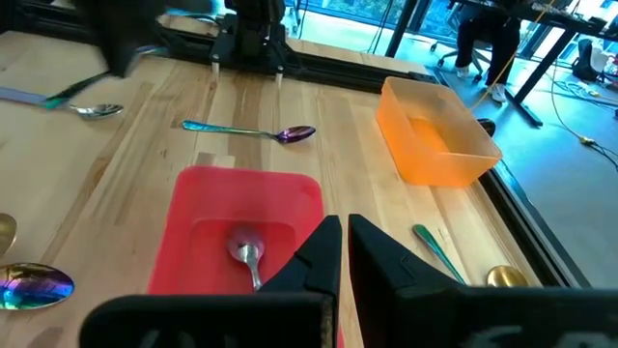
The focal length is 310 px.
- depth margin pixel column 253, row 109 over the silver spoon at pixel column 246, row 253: 0.18 m
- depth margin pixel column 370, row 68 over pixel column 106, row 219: 0.35 m
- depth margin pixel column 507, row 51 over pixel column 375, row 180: 2.30 m
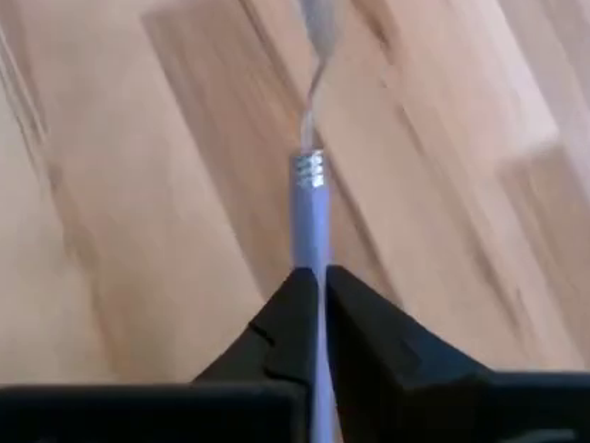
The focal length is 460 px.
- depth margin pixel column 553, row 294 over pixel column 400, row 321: 0.10 m
